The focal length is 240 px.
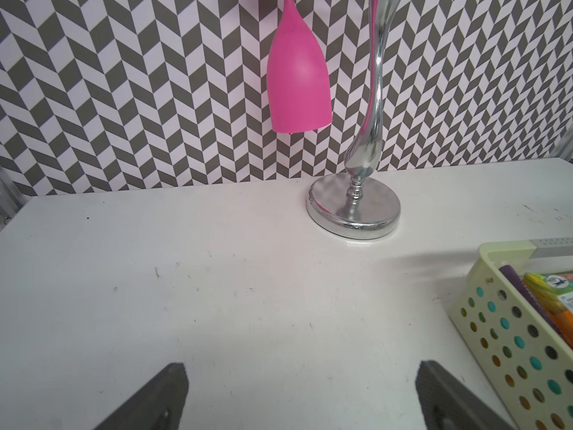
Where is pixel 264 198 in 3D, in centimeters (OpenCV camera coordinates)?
(-3.5, -2.5, 41.3)

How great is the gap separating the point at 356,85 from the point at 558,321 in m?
0.382

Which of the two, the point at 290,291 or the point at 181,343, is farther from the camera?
the point at 290,291

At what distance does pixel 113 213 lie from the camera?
36.6cm

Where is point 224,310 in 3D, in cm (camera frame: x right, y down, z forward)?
(-6.5, 9.6, 25.3)

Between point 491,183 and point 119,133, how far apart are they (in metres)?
0.682

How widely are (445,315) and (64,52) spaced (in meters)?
0.532

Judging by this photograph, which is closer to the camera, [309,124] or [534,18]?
[309,124]

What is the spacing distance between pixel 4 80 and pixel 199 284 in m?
0.336

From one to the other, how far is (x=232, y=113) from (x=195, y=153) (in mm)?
88

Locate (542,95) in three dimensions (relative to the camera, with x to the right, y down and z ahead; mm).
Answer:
(554, -244, 539)

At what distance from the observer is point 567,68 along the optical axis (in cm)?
51.8

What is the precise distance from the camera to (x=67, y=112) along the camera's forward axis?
13.23 inches

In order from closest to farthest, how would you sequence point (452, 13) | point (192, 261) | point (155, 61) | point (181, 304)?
point (181, 304) < point (192, 261) < point (155, 61) < point (452, 13)

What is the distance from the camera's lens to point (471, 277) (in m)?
0.233

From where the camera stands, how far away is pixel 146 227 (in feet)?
1.132

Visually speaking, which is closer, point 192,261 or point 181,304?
point 181,304

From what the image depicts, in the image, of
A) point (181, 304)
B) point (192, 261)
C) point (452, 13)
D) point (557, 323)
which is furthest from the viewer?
point (452, 13)

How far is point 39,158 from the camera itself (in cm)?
36.0

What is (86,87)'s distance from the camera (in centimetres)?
32.7

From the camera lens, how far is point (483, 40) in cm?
43.9

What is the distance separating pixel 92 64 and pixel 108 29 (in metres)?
0.045

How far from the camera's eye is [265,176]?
0.463m
